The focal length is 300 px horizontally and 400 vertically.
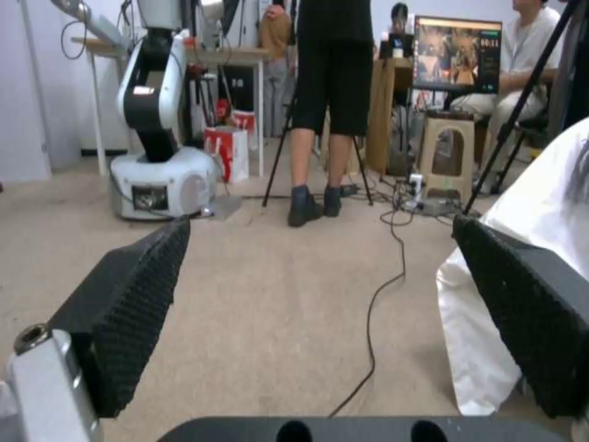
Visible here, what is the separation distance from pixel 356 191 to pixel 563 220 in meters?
1.528

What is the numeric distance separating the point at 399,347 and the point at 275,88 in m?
3.199

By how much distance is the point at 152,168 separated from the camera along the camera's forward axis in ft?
5.114

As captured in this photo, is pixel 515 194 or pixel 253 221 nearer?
pixel 515 194

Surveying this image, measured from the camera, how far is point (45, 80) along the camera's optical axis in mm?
2080

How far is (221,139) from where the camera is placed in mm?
2167

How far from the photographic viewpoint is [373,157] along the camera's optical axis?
110.12 inches

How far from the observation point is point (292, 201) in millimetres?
1625

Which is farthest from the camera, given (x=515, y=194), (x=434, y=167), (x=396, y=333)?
(x=434, y=167)

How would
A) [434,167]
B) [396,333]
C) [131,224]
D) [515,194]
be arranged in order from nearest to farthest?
[515,194], [396,333], [131,224], [434,167]

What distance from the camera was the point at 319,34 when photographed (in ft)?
4.895

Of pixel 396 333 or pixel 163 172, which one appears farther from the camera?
pixel 163 172

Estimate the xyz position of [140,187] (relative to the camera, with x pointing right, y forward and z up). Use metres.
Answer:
(-0.809, 1.548, 0.127)

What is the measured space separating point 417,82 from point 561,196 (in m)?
1.581

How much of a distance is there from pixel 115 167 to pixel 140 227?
274 mm

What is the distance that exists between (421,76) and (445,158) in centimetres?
45.7

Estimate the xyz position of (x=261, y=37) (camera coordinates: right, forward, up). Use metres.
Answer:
(-0.394, 3.362, 1.536)

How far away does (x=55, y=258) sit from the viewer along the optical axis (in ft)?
4.086

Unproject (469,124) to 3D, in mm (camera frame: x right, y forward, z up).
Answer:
(1117, 1938, 466)

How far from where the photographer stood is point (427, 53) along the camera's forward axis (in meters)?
2.038

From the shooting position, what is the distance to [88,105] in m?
2.428

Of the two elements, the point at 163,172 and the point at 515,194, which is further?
the point at 163,172

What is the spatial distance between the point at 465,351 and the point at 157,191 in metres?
1.461
